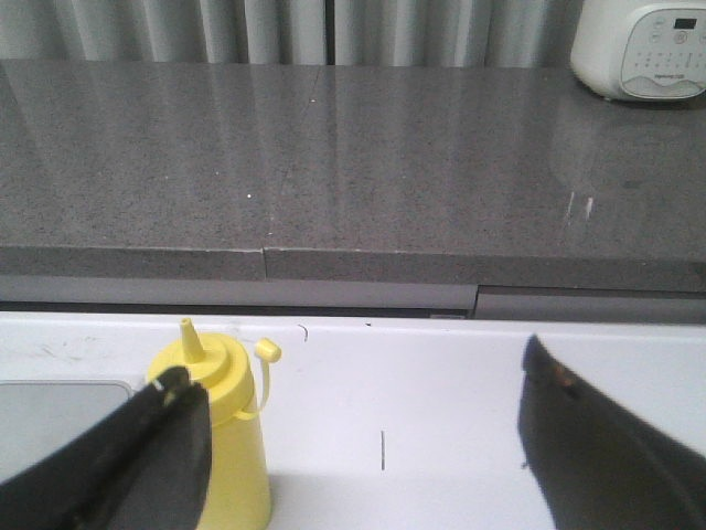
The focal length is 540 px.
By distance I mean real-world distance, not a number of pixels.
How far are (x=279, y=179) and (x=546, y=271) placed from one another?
1.080 feet

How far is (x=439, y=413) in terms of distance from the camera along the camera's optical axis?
49.6cm

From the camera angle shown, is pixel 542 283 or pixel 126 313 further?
pixel 126 313

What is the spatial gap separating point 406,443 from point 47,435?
0.29 m

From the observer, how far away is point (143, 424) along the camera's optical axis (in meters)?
0.09

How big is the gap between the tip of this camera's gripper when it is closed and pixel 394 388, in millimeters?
417

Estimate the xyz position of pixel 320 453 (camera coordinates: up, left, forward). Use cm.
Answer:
(-17.1, 2.5, 46.4)

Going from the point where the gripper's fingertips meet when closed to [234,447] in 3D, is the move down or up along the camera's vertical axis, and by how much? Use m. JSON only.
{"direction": "down", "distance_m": 0.087}

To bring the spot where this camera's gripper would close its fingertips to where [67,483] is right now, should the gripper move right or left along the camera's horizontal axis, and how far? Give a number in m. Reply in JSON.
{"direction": "left", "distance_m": 0.040}

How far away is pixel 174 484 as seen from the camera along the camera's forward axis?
9.8cm

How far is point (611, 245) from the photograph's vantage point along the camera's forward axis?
1.812 feet

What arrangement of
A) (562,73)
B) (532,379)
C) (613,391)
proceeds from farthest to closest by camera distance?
1. (562,73)
2. (613,391)
3. (532,379)

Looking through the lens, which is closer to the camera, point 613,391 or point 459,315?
point 613,391

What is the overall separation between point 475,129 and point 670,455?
76.6 centimetres

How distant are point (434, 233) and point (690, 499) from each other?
512 mm

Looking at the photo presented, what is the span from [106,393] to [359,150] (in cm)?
43.6

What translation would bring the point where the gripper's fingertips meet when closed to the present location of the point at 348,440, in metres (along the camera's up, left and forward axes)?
(-0.131, 0.004, 0.357)

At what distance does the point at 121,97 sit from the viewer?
2.986 ft

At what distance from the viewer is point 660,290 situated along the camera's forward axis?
0.57 metres

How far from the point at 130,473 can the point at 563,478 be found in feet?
0.23

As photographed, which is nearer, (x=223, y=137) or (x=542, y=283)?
(x=542, y=283)

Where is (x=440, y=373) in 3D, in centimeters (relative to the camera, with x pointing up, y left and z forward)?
(-11.9, -9.0, 53.4)

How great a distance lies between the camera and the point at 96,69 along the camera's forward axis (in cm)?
103.5

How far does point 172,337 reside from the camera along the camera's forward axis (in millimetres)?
581

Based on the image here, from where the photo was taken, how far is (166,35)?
3.521ft

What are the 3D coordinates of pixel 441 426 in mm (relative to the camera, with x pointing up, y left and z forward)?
(-155, -82, 485)

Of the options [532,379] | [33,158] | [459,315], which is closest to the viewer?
[532,379]
